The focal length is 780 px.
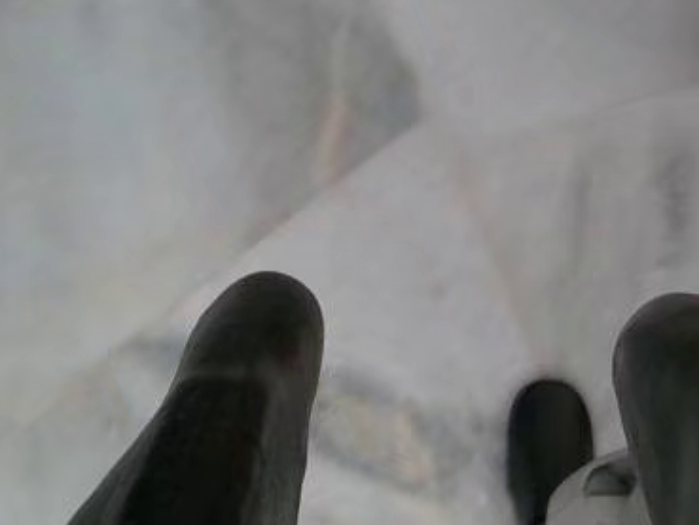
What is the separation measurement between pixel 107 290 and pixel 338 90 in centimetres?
27.2

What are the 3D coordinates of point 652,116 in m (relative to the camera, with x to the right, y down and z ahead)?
(0.267, -0.128, 0.667)

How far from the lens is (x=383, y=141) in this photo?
0.692 m

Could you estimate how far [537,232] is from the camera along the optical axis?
66.0 cm

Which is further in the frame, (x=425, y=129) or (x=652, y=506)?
(x=425, y=129)

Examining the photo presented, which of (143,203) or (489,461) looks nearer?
(489,461)

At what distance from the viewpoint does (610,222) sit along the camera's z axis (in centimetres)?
65.3

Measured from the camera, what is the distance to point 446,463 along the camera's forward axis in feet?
2.083

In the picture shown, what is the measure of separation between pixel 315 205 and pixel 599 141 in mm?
256

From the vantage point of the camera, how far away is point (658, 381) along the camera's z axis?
0.087 m

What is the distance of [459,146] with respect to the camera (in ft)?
2.238

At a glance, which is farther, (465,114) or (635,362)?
(465,114)

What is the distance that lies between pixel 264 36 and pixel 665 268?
414mm

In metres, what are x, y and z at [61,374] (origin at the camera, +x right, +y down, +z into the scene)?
(-0.251, 0.099, 0.695)

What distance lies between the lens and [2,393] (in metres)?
0.699

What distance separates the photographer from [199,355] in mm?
85

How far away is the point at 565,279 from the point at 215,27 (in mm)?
394

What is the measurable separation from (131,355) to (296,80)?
0.284 meters

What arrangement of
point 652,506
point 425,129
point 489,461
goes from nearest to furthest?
1. point 652,506
2. point 489,461
3. point 425,129

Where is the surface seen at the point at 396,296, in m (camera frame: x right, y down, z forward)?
(0.041, 0.030, 0.666)

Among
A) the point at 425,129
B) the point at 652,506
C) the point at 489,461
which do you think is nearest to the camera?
the point at 652,506

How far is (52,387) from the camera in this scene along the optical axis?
69.4 centimetres

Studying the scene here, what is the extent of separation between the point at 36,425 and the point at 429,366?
1.132ft
